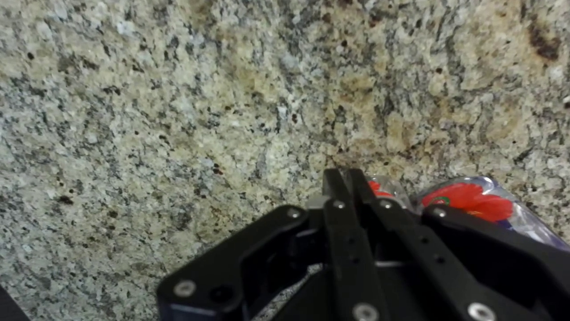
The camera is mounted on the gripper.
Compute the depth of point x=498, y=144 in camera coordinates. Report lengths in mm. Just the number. 237
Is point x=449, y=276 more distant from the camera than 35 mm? yes
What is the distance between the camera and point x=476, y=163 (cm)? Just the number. 24.4
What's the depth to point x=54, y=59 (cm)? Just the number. 23.5
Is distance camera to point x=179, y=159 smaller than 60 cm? yes
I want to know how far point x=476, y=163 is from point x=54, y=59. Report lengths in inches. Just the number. 12.5
